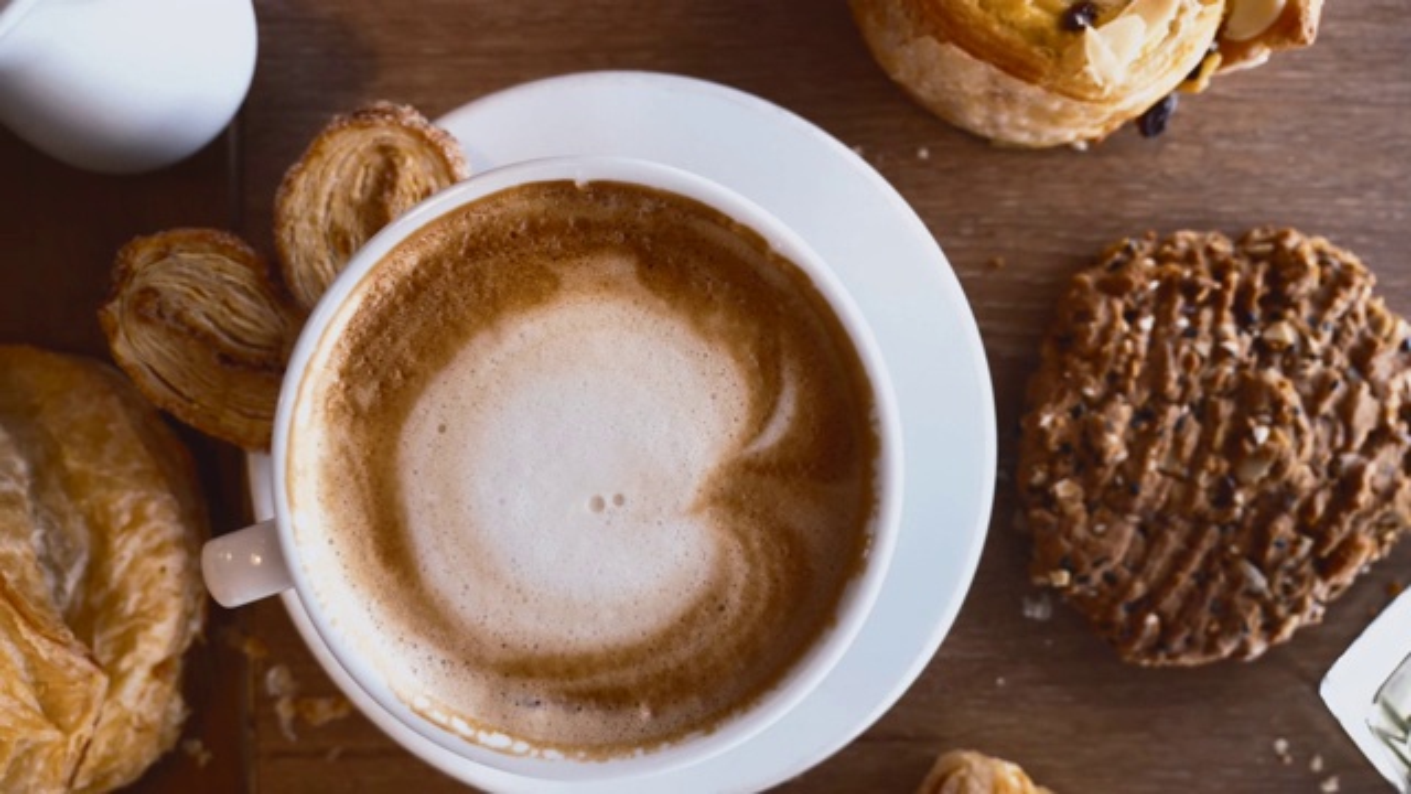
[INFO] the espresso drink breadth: 4 inches
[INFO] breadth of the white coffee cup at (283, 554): 4 inches
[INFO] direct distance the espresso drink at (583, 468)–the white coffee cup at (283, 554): 2 inches
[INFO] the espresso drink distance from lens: 15 inches
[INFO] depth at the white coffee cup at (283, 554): 15 inches
